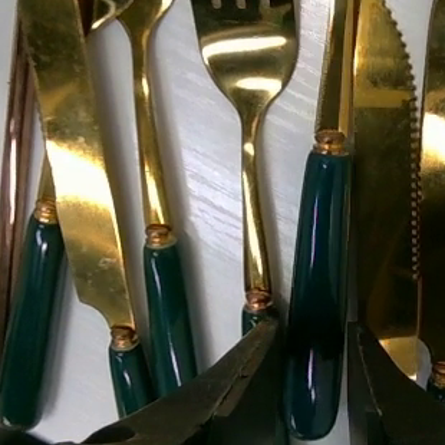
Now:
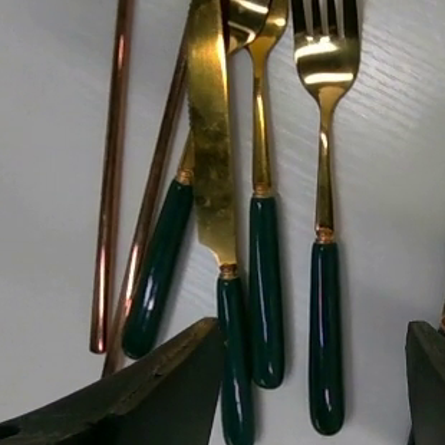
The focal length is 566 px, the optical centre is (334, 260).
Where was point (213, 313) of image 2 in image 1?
[112, 378]
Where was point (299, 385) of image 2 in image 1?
out of view
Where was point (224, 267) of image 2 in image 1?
[117, 333]
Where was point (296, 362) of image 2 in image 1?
hidden
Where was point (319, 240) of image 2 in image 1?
[250, 307]
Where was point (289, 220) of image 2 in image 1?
[203, 271]
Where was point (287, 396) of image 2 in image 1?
out of view
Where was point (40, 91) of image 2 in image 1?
out of view
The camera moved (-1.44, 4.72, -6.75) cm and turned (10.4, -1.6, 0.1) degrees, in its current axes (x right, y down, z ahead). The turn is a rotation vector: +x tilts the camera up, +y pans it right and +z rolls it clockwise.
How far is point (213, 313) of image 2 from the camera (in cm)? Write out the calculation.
In image 1: (112, 378)
Lens distortion: small
With the camera's turn undone = (112, 378) rotated by (-10.4, 1.6, -0.1) degrees = (118, 489)
Parallax in y = 489 − 313 = 176 px
Pixels from centre = 489 − 260 = 229 px
Depth = (focal length × move down − pixels from centre × move ahead) ÷ parallax = (566 × 4.72 − 229 × (-6.75)) ÷ 176 = (2671.52 − (-1545.75)) ÷ 176 = 4217.27 ÷ 176 = 24.0 cm
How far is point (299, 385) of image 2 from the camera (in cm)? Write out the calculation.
In image 1: out of view, so can't triangulate
Depth ≈ 24.0 cm
